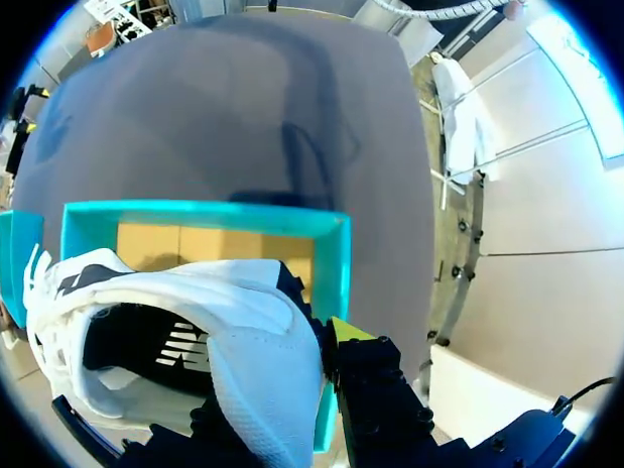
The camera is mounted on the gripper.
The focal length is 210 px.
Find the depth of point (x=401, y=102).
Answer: I'd estimate 15.2 in.
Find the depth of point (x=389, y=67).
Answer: I'd estimate 15.6 in.
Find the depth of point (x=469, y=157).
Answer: I'd estimate 44.0 in.
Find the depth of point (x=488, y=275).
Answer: I'd estimate 40.4 in.
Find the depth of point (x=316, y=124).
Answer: I'd estimate 13.5 in.
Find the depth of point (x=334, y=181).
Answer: I'd estimate 13.4 in.
